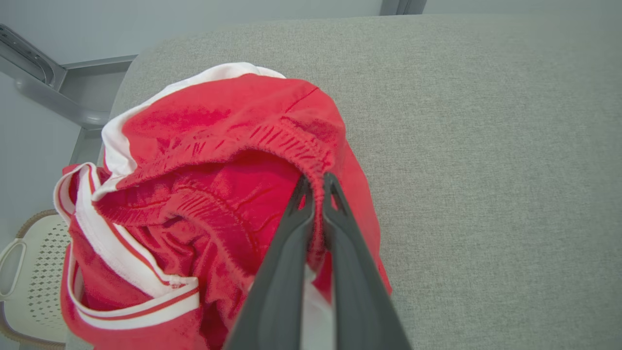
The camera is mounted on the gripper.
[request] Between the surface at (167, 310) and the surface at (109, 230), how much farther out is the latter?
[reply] 2.9 centimetres.
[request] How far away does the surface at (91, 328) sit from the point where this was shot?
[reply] 14.6 centimetres.
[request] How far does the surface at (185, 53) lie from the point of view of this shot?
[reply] 31.5 centimetres.
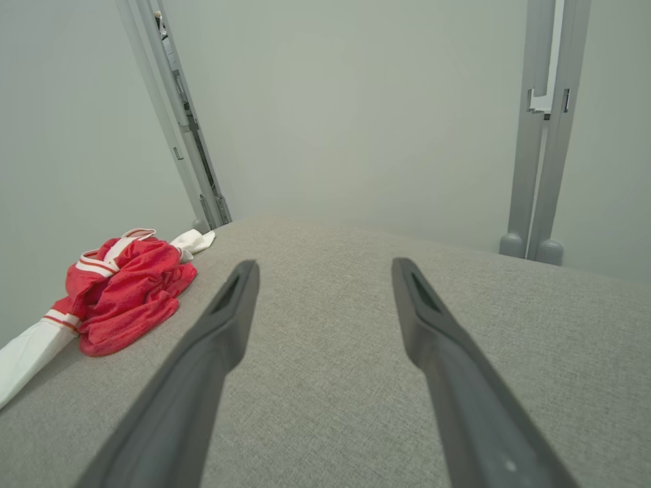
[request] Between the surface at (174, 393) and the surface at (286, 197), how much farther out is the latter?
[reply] 98.4 centimetres.
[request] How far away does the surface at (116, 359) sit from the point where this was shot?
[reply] 33.8 centimetres.
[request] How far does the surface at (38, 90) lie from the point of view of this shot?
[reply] 67.8 centimetres.
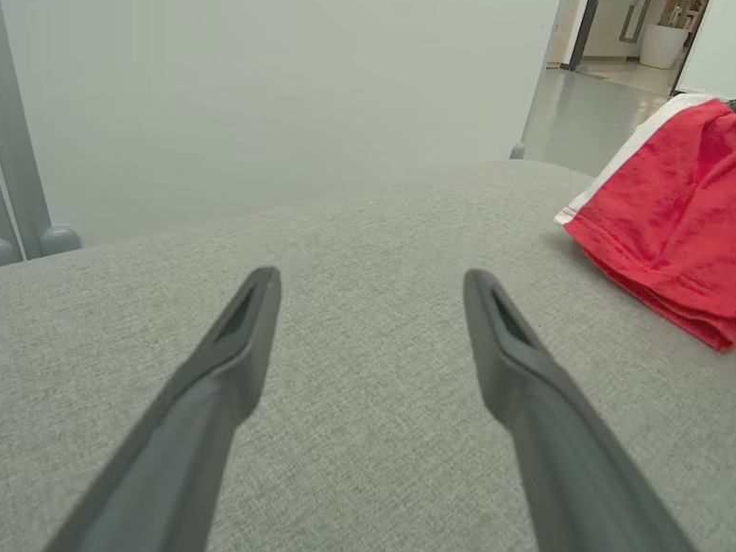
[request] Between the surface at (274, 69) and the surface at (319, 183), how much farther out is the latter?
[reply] 15.1 centimetres.
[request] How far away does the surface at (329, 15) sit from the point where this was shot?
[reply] 64.7 centimetres.
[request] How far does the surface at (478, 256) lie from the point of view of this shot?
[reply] 33.9 centimetres.
